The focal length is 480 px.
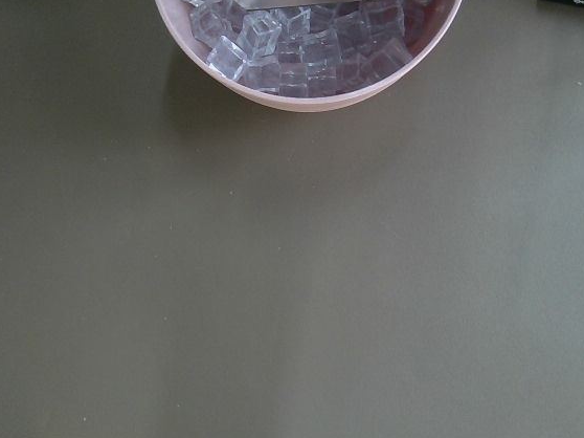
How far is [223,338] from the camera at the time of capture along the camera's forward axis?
36.9cm

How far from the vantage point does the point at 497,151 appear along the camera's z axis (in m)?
0.375

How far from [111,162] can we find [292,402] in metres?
0.234

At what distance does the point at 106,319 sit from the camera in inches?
14.76

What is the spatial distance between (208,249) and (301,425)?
0.487 feet

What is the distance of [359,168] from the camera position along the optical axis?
0.379 metres

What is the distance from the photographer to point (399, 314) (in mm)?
364

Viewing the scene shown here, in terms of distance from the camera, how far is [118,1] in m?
0.404

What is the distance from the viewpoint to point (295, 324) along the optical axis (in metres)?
0.367

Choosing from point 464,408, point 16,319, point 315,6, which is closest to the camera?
point 315,6

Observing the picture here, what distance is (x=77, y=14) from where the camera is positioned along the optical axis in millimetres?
405

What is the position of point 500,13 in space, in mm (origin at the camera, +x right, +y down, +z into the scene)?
(169, -166, 387)

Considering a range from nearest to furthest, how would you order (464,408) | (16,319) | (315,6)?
(315,6) < (464,408) < (16,319)

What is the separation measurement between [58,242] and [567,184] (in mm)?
399

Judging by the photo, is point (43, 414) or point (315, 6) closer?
point (315, 6)

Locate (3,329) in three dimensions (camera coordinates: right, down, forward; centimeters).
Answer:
(-22.4, 8.6, 37.8)

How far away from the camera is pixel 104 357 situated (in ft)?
1.219

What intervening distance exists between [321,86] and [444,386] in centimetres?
23.4

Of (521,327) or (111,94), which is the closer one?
(521,327)

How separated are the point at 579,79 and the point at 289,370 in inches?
12.61

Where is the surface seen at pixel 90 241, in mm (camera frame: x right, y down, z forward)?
(-158, 18, 382)

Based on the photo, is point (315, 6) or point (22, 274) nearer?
point (315, 6)

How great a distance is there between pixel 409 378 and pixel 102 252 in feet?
0.834
